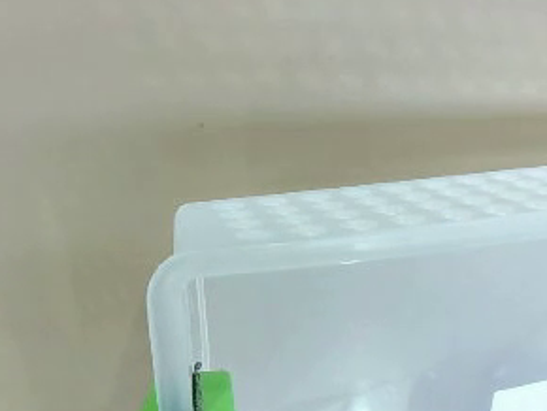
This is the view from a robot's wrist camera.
- The spot at pixel (538, 195) — depth? Answer in a sentence.
- By my estimate, the spot at pixel (538, 195) is 21.8 centimeters from the camera.
- For this image, determine the depth of the spot at pixel (6, 323). Answer in a sentence.
- From where the picture was taken, the spot at pixel (6, 323) is about 21.9 centimeters away.
- Depth estimate for the spot at pixel (440, 112), please. Answer in a sentence.
- The z-distance from the camera to the spot at pixel (440, 112) is 21.7 centimeters.
- How much distance separates the camera from the spot at pixel (270, 391)? Answer in a sentence.
- The spot at pixel (270, 391) has a depth from the camera of 22.0 centimeters.
- What's the camera depth reading for the spot at pixel (183, 114)? Answer in a sentence.
- The distance between the camera and the spot at pixel (183, 114) comes out to 20.7 centimeters.
